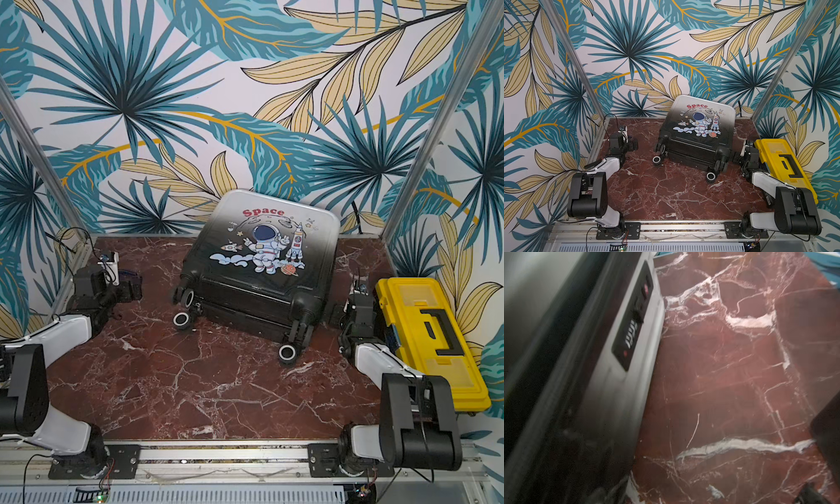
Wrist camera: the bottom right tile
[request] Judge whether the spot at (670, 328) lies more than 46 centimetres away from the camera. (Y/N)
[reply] N
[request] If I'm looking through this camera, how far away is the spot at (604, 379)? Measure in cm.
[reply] about 13.9 centimetres
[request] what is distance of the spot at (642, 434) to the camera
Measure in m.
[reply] about 0.206 metres
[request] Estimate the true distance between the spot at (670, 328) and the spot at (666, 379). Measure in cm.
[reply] about 7.5 centimetres
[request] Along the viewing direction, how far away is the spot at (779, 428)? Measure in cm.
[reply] about 17.4 centimetres
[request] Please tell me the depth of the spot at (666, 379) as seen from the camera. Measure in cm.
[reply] about 23.2 centimetres
